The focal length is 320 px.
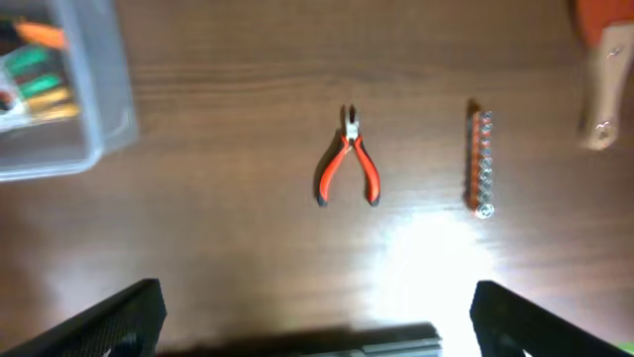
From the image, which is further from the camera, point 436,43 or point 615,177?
point 615,177

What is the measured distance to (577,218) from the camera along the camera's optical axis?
400 millimetres

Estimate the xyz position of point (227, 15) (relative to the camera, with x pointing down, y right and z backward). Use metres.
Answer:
(-0.164, -0.088, -0.325)

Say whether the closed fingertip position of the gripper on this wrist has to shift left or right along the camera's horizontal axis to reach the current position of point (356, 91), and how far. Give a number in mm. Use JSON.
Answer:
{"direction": "right", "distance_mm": 46}

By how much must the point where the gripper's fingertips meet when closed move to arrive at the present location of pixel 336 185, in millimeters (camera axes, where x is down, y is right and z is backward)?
(-25, 26, -277)

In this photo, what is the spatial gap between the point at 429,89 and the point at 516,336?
31.8 cm

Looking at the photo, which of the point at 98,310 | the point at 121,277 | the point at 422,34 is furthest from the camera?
the point at 121,277

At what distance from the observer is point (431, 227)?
391 millimetres

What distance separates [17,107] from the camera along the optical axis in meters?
0.307

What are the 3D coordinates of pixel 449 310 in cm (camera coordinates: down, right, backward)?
(17.6, 17.8, -42.1)

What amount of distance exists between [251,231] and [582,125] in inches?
16.05

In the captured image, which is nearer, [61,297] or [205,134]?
[205,134]

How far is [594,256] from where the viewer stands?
41.4cm

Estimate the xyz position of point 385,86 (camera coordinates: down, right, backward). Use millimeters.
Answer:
(-98, 78, -349)

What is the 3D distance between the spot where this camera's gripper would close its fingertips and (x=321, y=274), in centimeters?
31.5

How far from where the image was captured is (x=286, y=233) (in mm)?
382

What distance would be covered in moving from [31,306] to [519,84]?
0.630 m

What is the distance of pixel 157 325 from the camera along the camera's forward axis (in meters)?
0.094

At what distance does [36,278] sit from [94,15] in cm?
30.8

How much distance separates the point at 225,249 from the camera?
383mm

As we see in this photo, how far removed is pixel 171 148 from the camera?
1.153 feet

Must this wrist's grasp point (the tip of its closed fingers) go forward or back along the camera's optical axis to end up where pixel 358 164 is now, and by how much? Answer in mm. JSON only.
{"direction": "forward", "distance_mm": 272}

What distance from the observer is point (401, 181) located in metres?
0.375

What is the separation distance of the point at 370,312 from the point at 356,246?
0.097 meters

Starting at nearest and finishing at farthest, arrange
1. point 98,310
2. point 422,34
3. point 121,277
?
point 98,310, point 422,34, point 121,277

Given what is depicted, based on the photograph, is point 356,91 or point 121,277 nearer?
point 356,91

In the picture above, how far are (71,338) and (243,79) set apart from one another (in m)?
0.310
